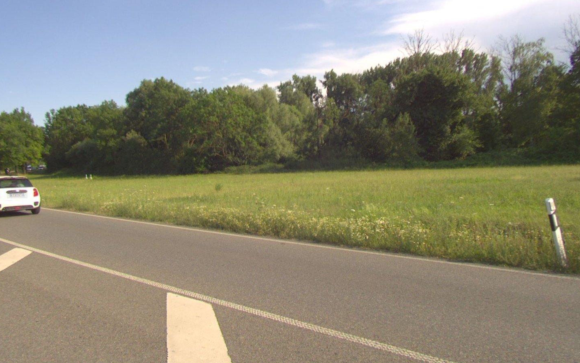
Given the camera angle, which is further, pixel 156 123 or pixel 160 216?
pixel 156 123

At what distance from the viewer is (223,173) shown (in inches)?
2458

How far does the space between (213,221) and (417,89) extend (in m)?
45.6

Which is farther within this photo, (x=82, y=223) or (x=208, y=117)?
(x=208, y=117)

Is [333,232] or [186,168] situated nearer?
[333,232]

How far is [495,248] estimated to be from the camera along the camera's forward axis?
276 inches

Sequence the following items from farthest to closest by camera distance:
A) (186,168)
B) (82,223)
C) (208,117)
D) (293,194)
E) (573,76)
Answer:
(186,168)
(208,117)
(573,76)
(293,194)
(82,223)

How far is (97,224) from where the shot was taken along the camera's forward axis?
11.8 m

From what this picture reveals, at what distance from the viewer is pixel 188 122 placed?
65.3m

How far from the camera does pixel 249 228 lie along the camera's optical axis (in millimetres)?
9999

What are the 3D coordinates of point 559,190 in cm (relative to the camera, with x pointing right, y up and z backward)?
(739, -23, -1163)

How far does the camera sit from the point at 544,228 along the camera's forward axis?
7.75 metres

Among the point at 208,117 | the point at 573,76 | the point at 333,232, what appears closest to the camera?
the point at 333,232

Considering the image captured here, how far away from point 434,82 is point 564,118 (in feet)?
44.9

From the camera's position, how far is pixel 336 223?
925 cm

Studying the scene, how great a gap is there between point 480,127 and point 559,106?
899cm

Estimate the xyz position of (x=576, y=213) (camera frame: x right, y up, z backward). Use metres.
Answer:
(5.82, -0.64, -8.66)

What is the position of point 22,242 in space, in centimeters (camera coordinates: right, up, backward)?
(-599, -133, -869)

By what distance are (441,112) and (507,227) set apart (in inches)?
1804

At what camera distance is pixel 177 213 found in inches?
520

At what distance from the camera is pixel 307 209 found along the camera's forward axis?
11851 millimetres

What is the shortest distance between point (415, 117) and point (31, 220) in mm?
46586

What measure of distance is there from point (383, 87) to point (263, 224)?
5645cm
